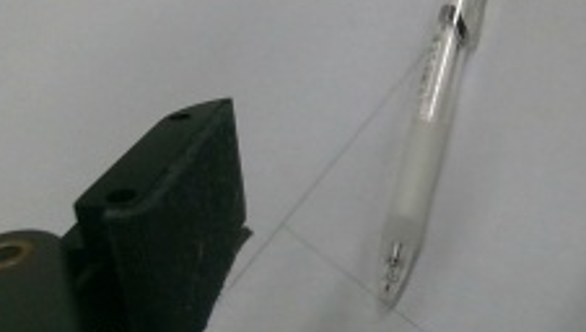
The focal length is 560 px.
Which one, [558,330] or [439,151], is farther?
[439,151]

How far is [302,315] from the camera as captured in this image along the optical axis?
16.3 centimetres

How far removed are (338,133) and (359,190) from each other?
2.0 centimetres

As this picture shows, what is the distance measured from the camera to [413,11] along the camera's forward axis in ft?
0.63

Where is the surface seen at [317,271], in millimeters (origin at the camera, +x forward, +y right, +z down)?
(167, 8, 31)

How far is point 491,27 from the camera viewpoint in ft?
0.61

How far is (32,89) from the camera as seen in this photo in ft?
0.67

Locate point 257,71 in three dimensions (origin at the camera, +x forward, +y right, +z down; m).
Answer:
(0.193, -0.011, -0.031)

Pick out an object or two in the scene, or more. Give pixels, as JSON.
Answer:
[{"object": "clear pen", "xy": [436, 102]}]

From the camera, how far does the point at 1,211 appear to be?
18.9 centimetres

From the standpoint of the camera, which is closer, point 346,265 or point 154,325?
point 154,325

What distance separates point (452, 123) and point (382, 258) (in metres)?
0.05

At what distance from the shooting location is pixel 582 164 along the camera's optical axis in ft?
0.54

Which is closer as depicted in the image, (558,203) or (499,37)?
(558,203)

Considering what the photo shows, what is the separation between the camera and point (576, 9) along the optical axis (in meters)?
0.18

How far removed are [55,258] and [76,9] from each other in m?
0.15

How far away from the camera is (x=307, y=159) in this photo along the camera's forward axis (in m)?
0.18

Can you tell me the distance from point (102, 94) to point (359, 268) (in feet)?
0.34
